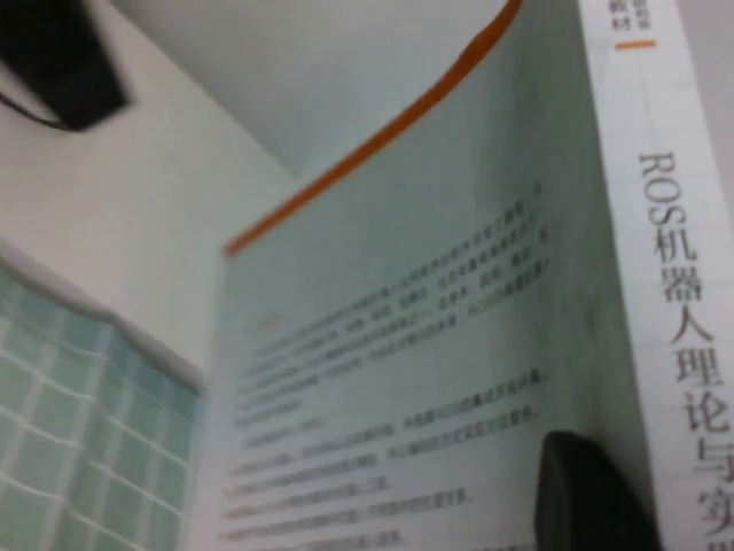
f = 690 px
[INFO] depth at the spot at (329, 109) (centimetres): 96.6
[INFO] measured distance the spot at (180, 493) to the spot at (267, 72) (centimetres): 57.3
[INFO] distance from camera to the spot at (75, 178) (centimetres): 73.4
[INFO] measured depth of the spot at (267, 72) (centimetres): 93.1
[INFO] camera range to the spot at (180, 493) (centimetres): 59.4
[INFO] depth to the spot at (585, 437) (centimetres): 10.6
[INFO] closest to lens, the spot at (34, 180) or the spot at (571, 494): spot at (571, 494)
